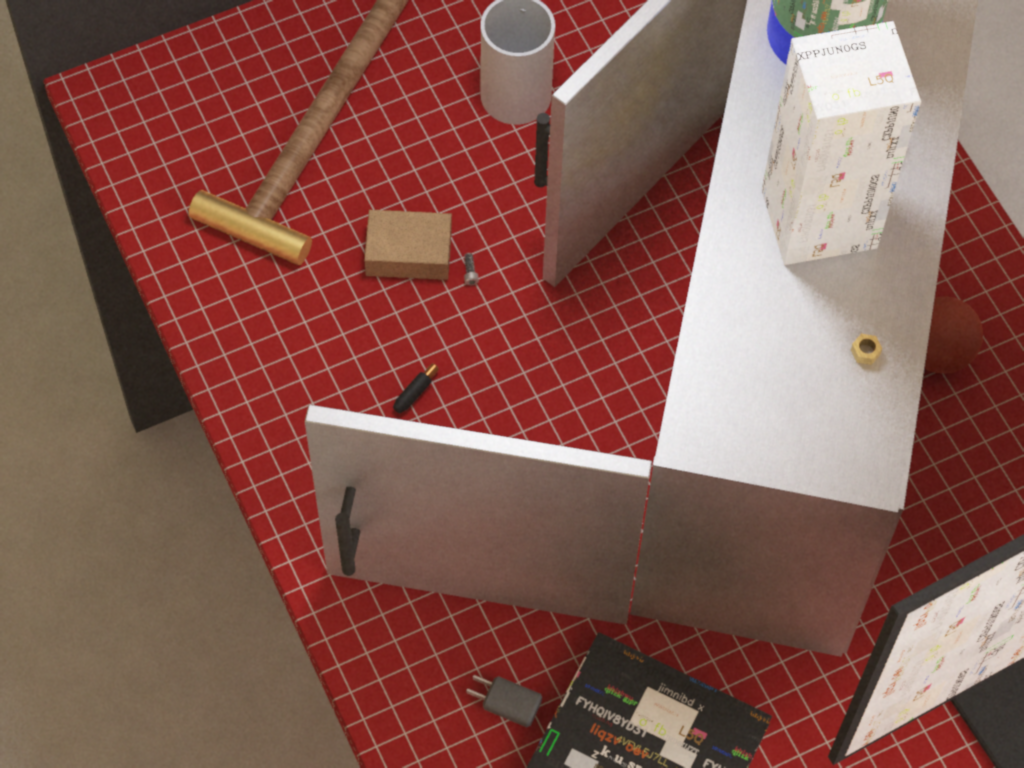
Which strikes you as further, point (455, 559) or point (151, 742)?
point (151, 742)

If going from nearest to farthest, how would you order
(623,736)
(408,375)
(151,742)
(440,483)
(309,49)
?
(440,483) → (623,736) → (408,375) → (309,49) → (151,742)

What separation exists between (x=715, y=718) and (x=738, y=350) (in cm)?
33.4

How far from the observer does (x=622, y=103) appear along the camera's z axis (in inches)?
76.76

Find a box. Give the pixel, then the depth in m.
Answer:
(408, 244), 2.093 m

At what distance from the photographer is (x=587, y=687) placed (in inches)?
75.56

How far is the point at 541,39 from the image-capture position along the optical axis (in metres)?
2.155

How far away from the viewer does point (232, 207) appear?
2.112 m

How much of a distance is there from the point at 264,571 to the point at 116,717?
0.790 feet

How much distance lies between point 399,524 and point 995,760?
1.692 feet

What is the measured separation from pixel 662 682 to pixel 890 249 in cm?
40.2

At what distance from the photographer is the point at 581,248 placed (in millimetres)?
2098

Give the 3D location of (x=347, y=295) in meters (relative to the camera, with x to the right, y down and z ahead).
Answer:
(-0.146, -0.078, 2.102)

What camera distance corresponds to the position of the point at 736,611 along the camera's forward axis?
191.6 cm

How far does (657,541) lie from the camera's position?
1825mm

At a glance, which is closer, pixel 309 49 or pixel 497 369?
pixel 497 369

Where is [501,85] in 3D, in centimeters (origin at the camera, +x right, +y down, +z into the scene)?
(-0.9, -26.8, 213.4)

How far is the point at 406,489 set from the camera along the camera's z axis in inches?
70.69
